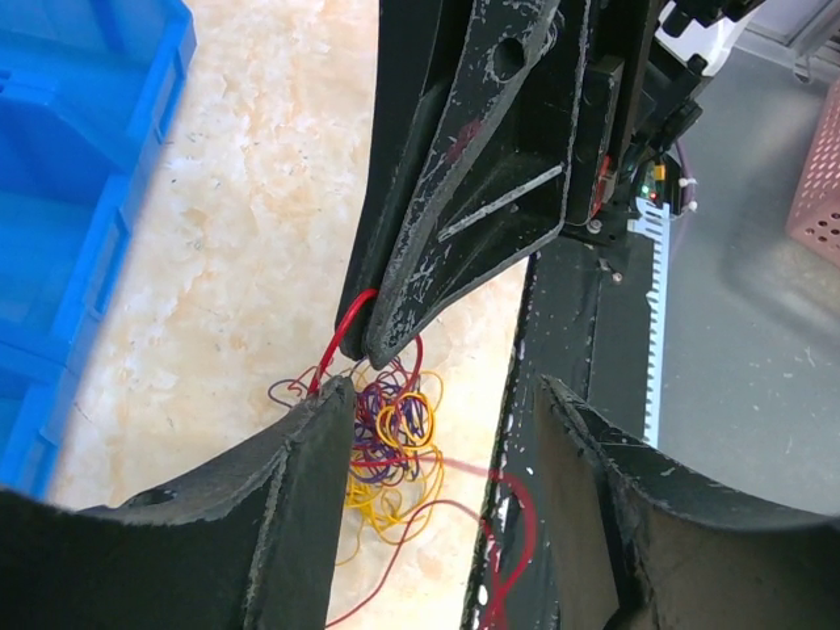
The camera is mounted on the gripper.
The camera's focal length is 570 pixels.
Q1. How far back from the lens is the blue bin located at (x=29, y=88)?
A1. roughly 33.7 cm

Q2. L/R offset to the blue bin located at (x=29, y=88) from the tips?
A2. 24.9 cm left

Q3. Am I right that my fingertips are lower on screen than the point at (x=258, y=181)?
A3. yes

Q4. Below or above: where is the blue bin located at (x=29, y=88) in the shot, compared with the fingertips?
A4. above

